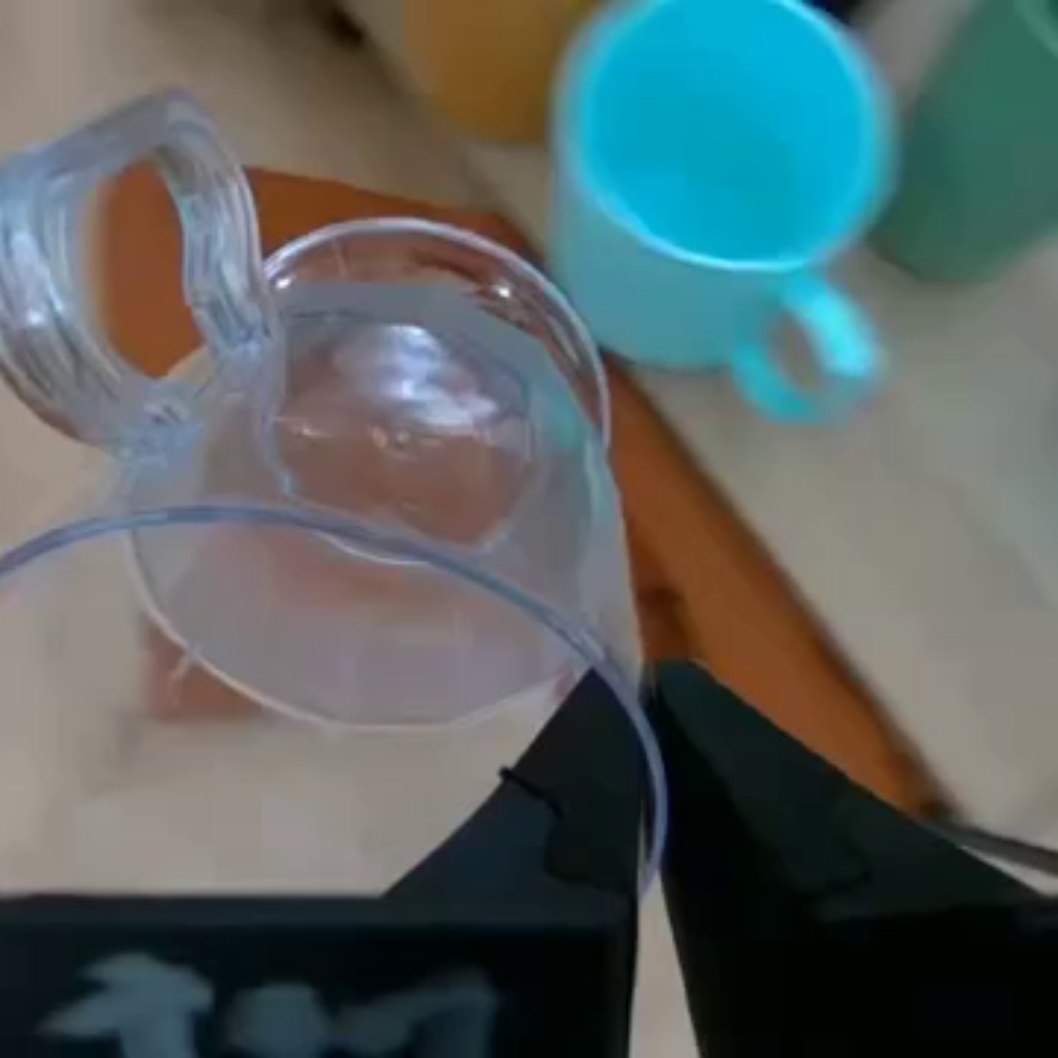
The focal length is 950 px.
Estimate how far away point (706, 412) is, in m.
0.336
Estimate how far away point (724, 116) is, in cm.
28.0
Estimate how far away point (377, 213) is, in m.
0.378
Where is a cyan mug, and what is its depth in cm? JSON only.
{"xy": [724, 107], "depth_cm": 27.8}
